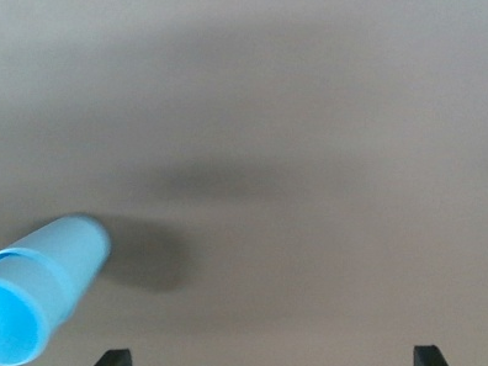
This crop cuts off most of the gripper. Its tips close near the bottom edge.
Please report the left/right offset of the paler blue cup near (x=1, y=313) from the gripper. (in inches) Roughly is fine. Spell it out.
Eight inches to the left
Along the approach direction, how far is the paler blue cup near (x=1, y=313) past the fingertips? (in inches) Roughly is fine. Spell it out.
Seven inches
